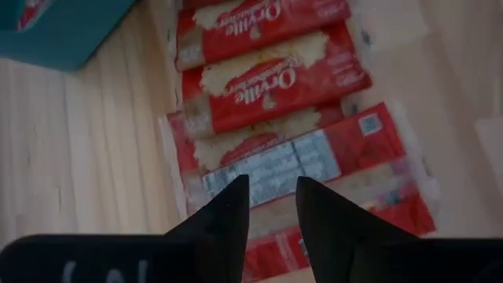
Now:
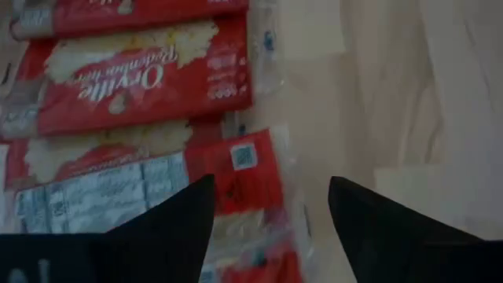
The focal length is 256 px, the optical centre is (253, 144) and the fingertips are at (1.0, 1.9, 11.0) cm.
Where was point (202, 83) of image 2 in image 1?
[329, 77]
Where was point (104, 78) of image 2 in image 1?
[249, 86]
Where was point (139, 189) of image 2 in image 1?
[294, 160]
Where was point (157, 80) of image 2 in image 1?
[292, 80]
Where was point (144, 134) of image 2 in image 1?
[282, 123]
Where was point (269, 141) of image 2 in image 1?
[387, 110]
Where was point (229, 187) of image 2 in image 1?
[363, 149]
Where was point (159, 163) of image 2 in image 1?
[305, 139]
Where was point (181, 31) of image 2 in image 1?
[298, 42]
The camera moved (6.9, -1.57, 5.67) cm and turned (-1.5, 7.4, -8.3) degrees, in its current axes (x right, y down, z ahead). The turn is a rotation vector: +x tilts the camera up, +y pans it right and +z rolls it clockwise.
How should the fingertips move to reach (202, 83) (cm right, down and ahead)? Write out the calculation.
Same point in image 1: (329, 77)
Lens distortion: small
Without the rotation = (329, 77) rotated by (1.5, -7.4, 8.3) degrees = (304, 81)
Parallax in x = 304 - 202 = 102 px
Pixels from centre = 304 - 253 = 51 px
Depth = (focal length × move right - pixels from centre × move ahead) / parallax = (256 × 6.9 - 51 × 5.67) / 102 = (1766.4 - 289.17) / 102 = 1477.23 / 102 = 14.5 cm
Right of the camera = (x - centre x) × depth / focal length = (202 - 253) × 14.5 / 256 = -2.9 cm
Down from the camera = (y - centre y) × depth / focal length = (83 - 144) × 14.5 / 256 = -3.5 cm
Offset = (right, down, depth) - fingertips = (-2.9, -3.5, 14.5) - (1.0, 1.9, 11.0) = (-3.9, -5.4, 3.5) cm
If I closed now, would that point be between the fingertips? no
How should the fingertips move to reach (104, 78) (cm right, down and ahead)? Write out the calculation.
Same point in image 1: (249, 86)
Lens distortion: small
Without the rotation = (249, 86) rotated by (1.5, -7.4, 8.3) degrees = (225, 76)
Parallax in x = 225 - 104 = 121 px
Pixels from centre = 225 - 253 = -28 px
Depth = (focal length × move right - pixels from centre × move ahead) / parallax = (256 × 6.9 - (-28) × 5.67) / 121 = (1766.4 - (-158.76)) / 121 = 1925.16 / 121 = 15.9 cm
Right of the camera = (x - centre x) × depth / focal length = (104 - 253) × 15.9 / 256 = -9.3 cm
Down from the camera = (y - centre y) × depth / focal length = (78 - 144) × 15.9 / 256 = -4.1 cm
Offset = (right, down, depth) - fingertips = (-9.3, -4.1, 15.9) - (1.0, 1.9, 11.0) = (-10.3, -6.0, 4.9) cm
If I closed now, would that point be between the fingertips? no
